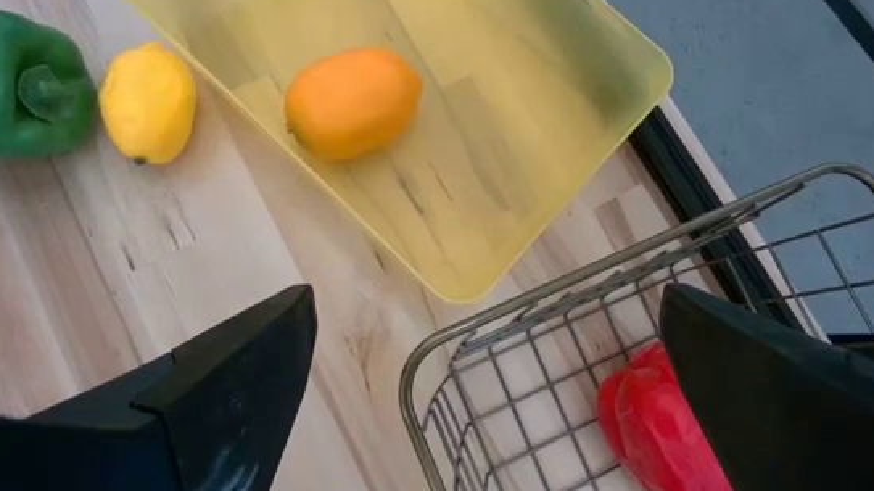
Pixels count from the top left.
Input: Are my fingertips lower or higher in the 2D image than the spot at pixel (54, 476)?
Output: higher
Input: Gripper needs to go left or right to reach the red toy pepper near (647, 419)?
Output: right
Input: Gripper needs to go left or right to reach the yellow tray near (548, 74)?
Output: right
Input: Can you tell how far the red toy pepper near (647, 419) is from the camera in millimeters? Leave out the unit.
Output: 245
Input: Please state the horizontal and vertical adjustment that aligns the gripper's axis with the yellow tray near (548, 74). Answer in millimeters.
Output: 60 right / 25 up
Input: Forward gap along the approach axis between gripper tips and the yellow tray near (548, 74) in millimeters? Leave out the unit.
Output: 269
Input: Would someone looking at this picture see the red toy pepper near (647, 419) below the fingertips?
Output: yes
